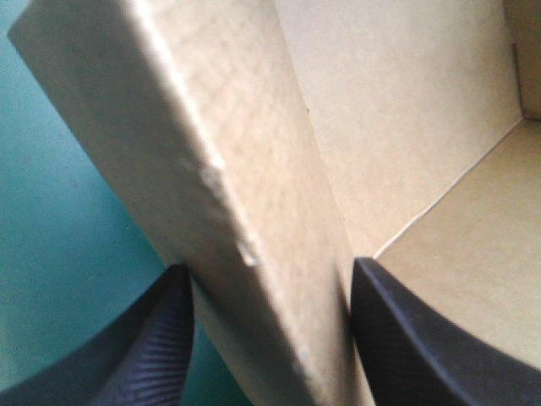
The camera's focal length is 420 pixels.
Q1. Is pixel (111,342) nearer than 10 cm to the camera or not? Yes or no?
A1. Yes

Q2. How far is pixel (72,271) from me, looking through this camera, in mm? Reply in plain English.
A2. The estimated depth of pixel (72,271) from the camera is 284 mm.

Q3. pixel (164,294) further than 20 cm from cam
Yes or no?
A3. No

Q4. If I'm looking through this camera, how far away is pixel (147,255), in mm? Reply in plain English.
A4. The distance from the camera to pixel (147,255) is 302 mm.

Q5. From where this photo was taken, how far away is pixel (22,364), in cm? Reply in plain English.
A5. Seen from the camera, pixel (22,364) lies at a depth of 26.9 cm.

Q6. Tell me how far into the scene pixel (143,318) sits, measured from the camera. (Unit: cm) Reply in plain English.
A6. Relative to the camera, pixel (143,318) sits at a depth of 8.7 cm.

